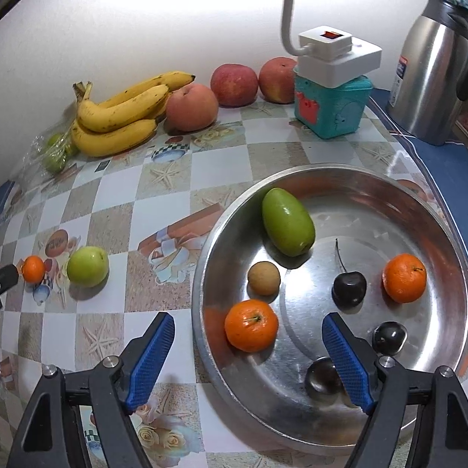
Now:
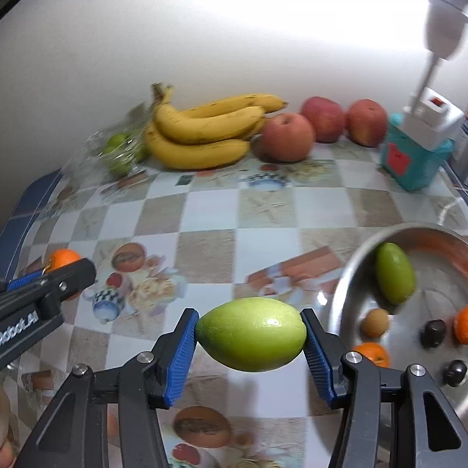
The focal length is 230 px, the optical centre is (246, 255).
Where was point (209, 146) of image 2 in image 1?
[120, 131]
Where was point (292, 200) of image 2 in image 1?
[188, 165]
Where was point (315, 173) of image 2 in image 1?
[217, 136]
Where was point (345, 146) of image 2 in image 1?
[258, 107]
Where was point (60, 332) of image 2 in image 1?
[12, 320]
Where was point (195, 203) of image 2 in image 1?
[106, 185]
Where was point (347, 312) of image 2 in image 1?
[223, 268]
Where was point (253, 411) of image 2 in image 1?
hidden
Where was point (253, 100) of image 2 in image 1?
[161, 80]
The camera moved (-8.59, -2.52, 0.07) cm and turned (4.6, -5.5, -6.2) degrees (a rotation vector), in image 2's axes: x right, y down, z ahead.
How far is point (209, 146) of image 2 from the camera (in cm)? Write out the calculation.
In image 1: (120, 131)
Lens distortion: too large to triangulate
Estimated depth ~ 28.8 cm
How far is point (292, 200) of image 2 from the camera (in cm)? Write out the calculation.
In image 1: (188, 165)
Lens distortion: too large to triangulate
Estimated depth ~ 26.0 cm
